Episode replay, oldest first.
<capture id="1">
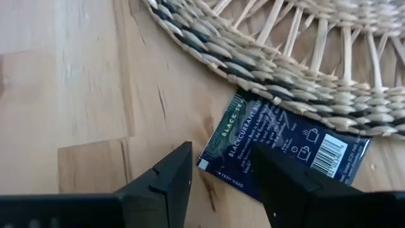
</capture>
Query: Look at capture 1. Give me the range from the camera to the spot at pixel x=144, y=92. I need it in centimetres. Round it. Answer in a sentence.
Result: It's 11 cm away.
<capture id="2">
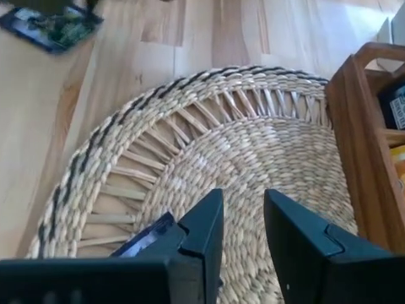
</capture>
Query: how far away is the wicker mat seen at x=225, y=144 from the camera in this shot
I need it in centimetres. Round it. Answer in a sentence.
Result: It's about 24 cm away.
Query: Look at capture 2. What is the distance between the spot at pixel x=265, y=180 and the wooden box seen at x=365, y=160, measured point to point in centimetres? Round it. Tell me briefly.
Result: ~8 cm
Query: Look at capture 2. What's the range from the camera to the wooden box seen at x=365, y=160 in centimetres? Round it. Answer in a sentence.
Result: The wooden box seen at x=365, y=160 sits about 22 cm away.
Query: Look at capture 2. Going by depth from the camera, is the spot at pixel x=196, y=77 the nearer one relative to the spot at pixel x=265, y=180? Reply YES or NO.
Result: NO
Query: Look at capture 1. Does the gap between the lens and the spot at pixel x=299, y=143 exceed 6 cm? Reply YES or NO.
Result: YES
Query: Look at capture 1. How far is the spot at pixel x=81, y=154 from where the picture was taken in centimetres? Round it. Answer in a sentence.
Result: I'd estimate 10 cm.
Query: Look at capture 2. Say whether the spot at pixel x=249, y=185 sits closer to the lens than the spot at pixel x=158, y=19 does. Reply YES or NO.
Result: YES
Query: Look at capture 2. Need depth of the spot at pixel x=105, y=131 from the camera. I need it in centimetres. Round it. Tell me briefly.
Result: About 23 cm.
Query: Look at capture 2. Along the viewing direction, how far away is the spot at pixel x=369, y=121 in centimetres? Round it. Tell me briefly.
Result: 22 cm or so.
